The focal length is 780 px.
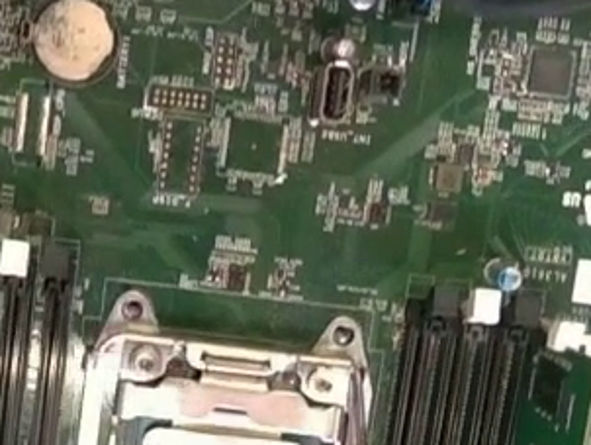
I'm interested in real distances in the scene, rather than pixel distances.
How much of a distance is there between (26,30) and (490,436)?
16.3 centimetres

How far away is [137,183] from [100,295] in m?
0.031

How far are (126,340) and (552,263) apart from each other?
0.116 m

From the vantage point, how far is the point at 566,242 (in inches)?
8.70

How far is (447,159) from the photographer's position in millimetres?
213

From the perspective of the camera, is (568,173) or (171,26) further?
(568,173)

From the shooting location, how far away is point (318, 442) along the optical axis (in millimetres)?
210

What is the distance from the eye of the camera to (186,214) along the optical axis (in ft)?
0.666

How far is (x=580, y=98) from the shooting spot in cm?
21.8

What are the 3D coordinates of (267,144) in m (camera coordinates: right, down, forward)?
(-0.008, -0.021, 0.205)

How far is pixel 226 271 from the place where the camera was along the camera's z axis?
0.677 ft

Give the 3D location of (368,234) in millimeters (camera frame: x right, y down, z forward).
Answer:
(19, 3, 212)

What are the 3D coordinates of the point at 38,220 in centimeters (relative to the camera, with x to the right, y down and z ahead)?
(-6.7, 0.0, 19.6)

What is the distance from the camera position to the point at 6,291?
0.193 m

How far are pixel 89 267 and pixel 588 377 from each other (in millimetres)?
124

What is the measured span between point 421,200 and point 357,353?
4.4cm

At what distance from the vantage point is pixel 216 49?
0.200m

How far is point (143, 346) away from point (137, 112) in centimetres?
6.1

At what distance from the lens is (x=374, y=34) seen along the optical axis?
0.206m
